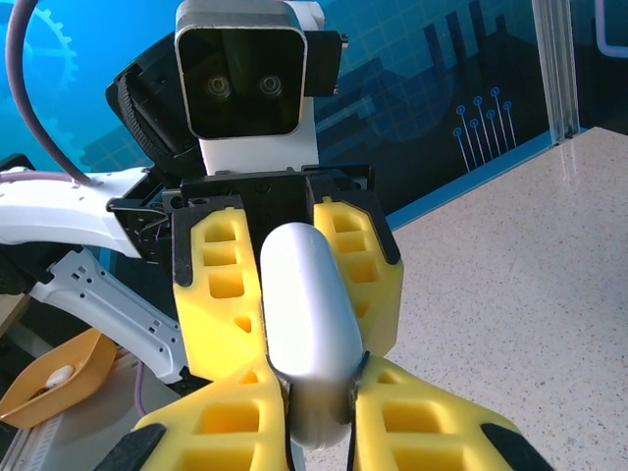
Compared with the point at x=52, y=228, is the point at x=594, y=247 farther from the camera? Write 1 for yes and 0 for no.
1
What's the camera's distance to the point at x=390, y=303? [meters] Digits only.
0.120
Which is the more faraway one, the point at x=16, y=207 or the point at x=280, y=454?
point at x=16, y=207
